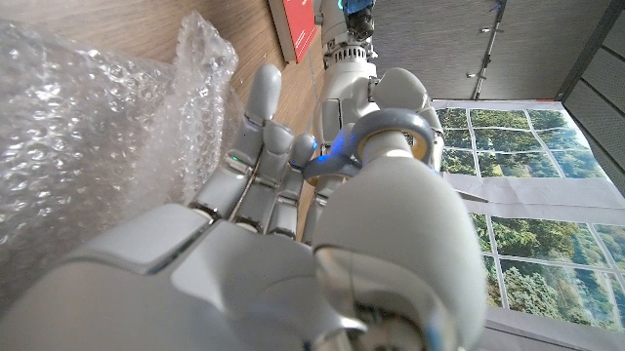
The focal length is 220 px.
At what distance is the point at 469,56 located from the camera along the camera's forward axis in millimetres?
1640

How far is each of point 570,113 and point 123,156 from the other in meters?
2.548

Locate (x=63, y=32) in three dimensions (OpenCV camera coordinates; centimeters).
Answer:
(-18.2, -10.0, 15.6)

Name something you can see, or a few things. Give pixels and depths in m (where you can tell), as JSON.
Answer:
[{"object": "scissors", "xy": [387, 124]}, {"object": "bubble wrap", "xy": [93, 146], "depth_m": 0.166}, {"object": "notebook", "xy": [302, 27], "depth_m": 0.481}]

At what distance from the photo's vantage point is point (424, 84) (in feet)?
6.021

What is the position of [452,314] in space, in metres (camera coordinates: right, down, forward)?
(0.029, 0.026, 0.047)

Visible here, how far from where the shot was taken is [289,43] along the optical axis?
17.72 inches

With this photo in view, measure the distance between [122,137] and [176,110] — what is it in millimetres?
74

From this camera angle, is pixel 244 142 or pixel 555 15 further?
pixel 555 15

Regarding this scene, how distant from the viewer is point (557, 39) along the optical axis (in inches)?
57.55

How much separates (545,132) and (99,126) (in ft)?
3.758

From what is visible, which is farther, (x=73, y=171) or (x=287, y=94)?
(x=287, y=94)

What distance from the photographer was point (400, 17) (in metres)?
1.598

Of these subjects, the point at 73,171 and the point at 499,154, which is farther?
the point at 499,154

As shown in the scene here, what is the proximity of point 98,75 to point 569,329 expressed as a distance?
2.520 ft

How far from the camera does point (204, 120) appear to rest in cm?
17.2

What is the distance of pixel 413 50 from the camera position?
1707 millimetres

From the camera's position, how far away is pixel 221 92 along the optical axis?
0.561ft
